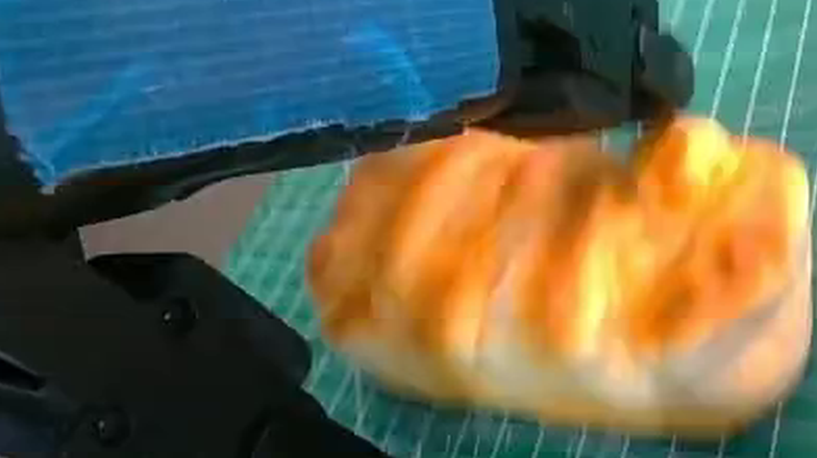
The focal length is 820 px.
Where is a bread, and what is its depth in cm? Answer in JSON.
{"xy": [563, 282], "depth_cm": 14.6}
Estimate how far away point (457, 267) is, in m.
0.16
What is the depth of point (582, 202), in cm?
15.2
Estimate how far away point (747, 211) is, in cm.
14.3
